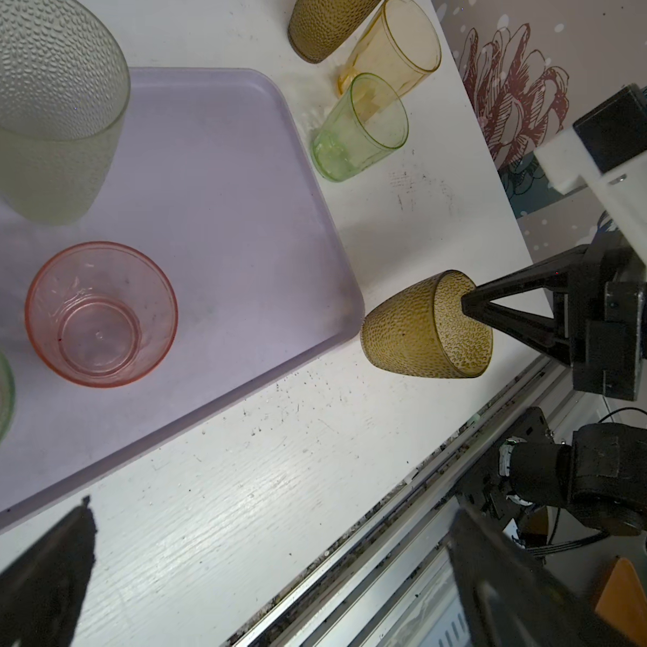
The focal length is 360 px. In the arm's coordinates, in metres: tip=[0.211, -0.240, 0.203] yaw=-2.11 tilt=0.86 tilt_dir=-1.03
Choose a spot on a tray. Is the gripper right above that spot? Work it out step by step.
Tray: at (210, 196)
Where the gripper would land: (136, 461)
Gap right in the image: about 0.043 m
Gap up in the image: about 0.204 m
Image right, in the arm's axes = (cos(yaw), sin(yaw)) = (cos(-2.11), sin(-2.11)) = (-0.513, -0.858)
Image up, in the arm's axes = (-sin(yaw), cos(yaw)) = (0.858, -0.513)
Move = gap right * image right + gap up * image up = 0.043 * (-0.513, -0.858) + 0.204 * (0.858, -0.513) = (0.153, -0.142) m
Target = tip + move = (0.211, -0.240) + (0.153, -0.142) = (0.364, -0.382) m
Distance to move = sqrt(0.153^2 + (-0.142)^2) = 0.209 m
Lined up (within 0.02 m)? 0.209 >= 0.02, so no
